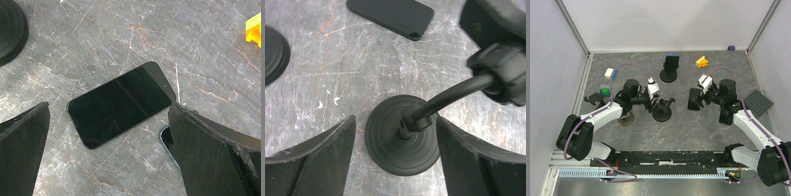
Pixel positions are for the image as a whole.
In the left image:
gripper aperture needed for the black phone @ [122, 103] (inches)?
roughly 2.8 in
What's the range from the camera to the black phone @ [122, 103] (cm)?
roughly 29.0 cm
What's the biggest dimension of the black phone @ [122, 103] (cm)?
roughly 14.6 cm
